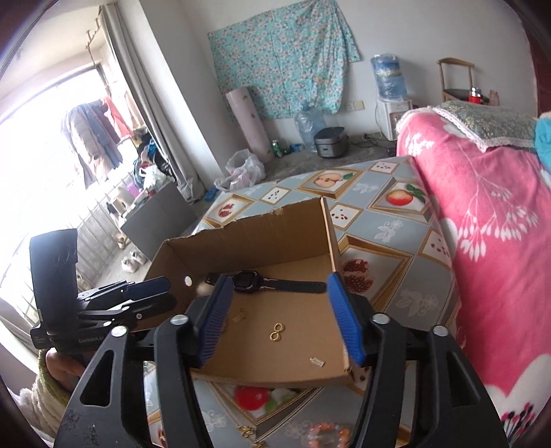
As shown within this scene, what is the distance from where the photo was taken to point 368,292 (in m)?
0.27

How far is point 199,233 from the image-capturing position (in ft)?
1.09

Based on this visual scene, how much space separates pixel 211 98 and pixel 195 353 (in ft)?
6.91

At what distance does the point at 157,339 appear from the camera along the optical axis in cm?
6.0

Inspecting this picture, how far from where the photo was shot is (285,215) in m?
0.30

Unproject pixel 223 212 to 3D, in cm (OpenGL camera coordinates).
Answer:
(-16.6, 4.0, -58.6)

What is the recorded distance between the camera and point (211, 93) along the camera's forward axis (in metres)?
1.64

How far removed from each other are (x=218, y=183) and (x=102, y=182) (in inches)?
50.51

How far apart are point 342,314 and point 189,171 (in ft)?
6.59

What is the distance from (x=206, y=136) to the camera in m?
1.61

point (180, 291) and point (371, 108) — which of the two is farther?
point (371, 108)

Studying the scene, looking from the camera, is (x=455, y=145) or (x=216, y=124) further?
(x=216, y=124)

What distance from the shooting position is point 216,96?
169.7cm

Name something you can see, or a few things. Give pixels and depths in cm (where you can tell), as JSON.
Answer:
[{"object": "pink bead bracelet", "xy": [327, 433]}, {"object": "open cardboard box", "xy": [248, 238], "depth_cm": 33.2}, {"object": "black watch", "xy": [248, 279], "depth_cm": 34.6}, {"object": "tablecloth", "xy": [389, 221], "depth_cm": 34.3}]

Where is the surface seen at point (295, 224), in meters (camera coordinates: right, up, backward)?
(0.020, 0.004, -0.309)

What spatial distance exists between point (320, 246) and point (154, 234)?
148.7cm

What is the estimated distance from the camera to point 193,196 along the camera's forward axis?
188.3cm

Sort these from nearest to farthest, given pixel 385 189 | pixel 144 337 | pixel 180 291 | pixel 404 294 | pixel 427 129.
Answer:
pixel 144 337
pixel 404 294
pixel 180 291
pixel 385 189
pixel 427 129
